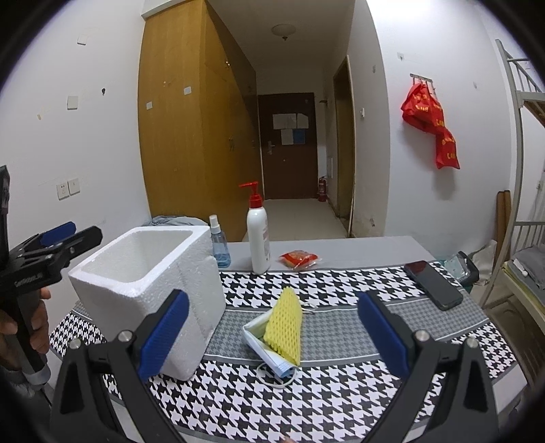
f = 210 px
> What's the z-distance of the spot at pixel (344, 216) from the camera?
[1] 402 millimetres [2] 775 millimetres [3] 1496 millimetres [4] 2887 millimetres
[4]
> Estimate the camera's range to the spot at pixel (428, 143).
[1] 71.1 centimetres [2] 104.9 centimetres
[2]
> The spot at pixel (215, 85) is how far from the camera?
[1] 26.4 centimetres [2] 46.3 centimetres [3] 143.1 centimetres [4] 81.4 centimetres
[3]
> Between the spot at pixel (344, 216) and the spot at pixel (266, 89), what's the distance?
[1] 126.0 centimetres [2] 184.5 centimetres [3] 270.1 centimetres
[3]
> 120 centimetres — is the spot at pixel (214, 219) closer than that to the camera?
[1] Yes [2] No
[1]
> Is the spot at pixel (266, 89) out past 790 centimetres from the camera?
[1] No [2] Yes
[1]
